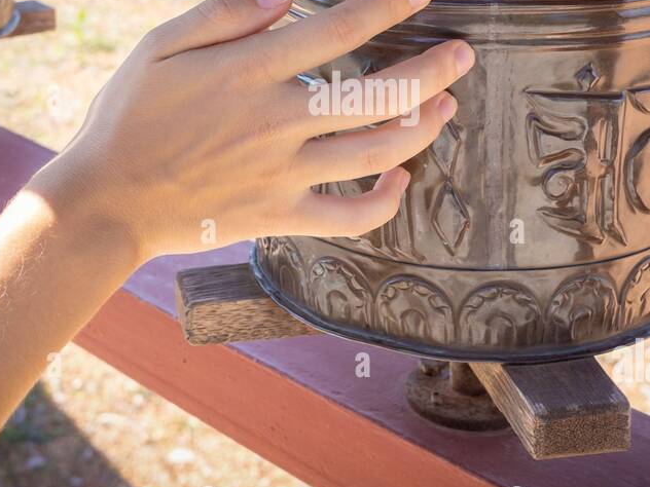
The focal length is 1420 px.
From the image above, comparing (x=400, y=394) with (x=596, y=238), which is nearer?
(x=596, y=238)

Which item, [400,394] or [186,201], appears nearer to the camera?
[186,201]

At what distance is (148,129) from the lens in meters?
1.17

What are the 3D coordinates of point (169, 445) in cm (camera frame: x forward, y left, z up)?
(487, 52, -68)

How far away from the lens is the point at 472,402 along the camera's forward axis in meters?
1.54

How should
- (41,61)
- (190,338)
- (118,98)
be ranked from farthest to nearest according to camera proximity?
(41,61), (190,338), (118,98)

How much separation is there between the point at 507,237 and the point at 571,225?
0.06m

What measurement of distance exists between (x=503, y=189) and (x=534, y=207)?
36 mm

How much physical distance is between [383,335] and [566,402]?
0.18 meters

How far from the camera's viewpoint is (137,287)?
187cm

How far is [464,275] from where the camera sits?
1.29 meters

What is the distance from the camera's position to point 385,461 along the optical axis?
1568 mm

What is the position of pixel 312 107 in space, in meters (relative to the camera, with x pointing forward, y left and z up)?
(1.18, 0.01, 0.11)

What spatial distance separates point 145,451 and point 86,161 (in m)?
3.78

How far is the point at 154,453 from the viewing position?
482 centimetres

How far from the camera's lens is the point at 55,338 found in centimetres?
109

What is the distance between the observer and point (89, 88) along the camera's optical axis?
685 centimetres

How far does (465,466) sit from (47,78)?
6.04 m

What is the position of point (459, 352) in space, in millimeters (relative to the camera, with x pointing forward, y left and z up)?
(1314, -123, -100)

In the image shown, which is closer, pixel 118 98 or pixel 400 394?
pixel 118 98

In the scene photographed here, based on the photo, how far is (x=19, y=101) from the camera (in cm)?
700

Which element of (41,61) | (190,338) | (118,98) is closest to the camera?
(118,98)

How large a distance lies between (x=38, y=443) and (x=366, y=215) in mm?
3836
